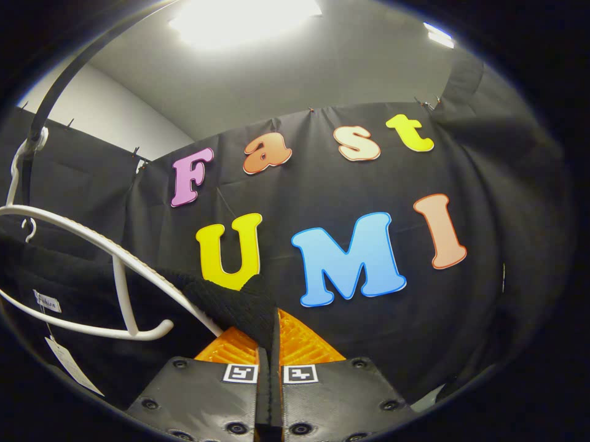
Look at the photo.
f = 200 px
The depth gap between pixel (348, 324) and the farther pixel (200, 134) is 62.3 in.
From the viewpoint of this photo, pixel (380, 105) is 30.7 in away.
The distance from the camera to pixel (127, 201) is 33.1 in.
Between pixel (302, 124) and pixel (371, 299), the object deeper in the scene is pixel (302, 124).
Between pixel (200, 134) and pixel (160, 177), the distance is 63.0 in.
Measured in 3D, the distance from pixel (348, 324) to pixel (302, 124) is 36.7 in.
